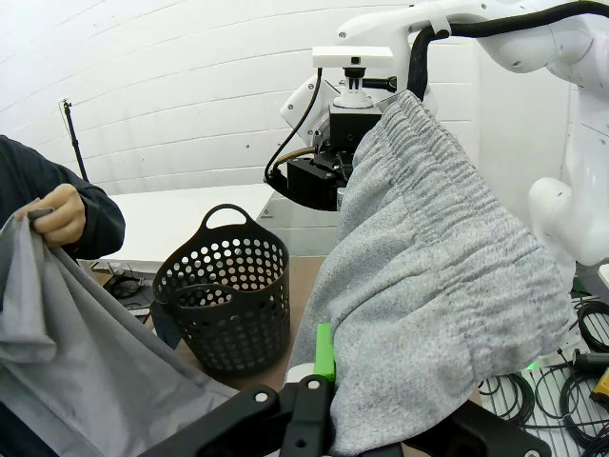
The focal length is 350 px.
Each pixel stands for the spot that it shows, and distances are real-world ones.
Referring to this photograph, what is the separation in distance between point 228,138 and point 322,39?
693mm

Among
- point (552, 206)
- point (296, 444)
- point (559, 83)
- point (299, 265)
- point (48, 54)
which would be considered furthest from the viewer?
point (48, 54)

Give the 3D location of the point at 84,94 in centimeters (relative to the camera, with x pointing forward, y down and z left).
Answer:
(167.1, -83.9, 132.5)

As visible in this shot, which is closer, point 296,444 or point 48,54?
point 296,444

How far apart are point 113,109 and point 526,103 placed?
2245mm

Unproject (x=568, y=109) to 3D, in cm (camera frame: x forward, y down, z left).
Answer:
(133.1, -65.0, -139.3)

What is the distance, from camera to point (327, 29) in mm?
1432

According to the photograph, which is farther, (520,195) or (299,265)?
(520,195)

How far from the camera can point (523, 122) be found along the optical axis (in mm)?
1422

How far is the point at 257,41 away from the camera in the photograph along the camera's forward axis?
1.493 metres

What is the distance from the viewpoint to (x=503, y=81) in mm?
1346

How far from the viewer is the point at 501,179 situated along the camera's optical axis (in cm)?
158.5

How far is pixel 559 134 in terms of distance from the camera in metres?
1.406

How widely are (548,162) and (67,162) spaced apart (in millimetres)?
2950

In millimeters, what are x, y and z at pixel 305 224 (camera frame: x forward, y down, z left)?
(1967, -51, -18)

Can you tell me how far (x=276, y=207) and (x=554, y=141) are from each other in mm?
1601

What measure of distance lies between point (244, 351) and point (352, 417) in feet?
1.621

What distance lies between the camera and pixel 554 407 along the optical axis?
0.518m

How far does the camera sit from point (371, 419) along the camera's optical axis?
80 mm

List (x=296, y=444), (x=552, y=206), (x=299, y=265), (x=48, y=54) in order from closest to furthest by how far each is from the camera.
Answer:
(x=296, y=444), (x=552, y=206), (x=299, y=265), (x=48, y=54)

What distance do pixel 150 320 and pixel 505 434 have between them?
172.7 centimetres

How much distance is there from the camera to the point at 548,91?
1312mm

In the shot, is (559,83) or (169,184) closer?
(559,83)
